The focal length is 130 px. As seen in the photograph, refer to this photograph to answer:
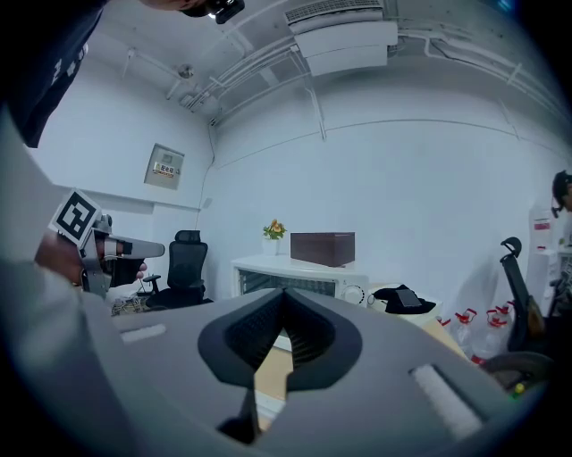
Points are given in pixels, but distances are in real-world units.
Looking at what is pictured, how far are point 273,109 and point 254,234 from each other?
5.356 ft

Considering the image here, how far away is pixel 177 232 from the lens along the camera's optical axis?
1.39 meters

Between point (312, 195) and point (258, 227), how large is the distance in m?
0.63

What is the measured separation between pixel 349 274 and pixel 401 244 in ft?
2.91

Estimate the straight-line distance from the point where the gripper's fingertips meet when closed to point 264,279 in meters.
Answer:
0.50

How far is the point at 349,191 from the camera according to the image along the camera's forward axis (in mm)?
1040

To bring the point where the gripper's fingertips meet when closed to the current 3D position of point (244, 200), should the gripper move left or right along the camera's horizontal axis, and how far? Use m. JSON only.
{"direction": "left", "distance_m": 0.490}

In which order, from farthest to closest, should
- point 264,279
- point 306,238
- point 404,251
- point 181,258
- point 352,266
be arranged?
point 181,258
point 404,251
point 264,279
point 306,238
point 352,266

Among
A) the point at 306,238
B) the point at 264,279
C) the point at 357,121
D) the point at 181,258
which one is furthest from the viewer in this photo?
the point at 181,258

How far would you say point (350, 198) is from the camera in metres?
1.03

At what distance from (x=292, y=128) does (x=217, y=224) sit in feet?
4.97

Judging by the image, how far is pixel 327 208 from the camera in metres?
1.11

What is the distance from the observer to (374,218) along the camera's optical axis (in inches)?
36.89

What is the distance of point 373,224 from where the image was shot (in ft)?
3.08

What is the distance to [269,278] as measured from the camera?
0.60m

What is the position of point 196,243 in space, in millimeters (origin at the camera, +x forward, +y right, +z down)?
(1431, -1086, 234)

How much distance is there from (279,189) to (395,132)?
4.018 ft

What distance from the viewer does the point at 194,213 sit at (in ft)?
5.55

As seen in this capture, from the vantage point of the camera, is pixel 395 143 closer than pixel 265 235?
No

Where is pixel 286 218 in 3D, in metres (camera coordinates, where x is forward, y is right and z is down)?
(1.266, -0.009, -0.051)

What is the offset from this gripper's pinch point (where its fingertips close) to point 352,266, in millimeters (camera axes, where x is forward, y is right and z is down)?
(249, 193, 69)

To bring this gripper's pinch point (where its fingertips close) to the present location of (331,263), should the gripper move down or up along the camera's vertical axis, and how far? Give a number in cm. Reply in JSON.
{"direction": "down", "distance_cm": 5.9}

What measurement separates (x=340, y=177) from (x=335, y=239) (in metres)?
0.90

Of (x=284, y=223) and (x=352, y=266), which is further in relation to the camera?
(x=284, y=223)

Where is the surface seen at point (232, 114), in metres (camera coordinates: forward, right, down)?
(1.752, -0.880, -1.762)

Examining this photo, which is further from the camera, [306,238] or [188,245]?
[188,245]

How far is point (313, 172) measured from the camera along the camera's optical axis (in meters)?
1.19
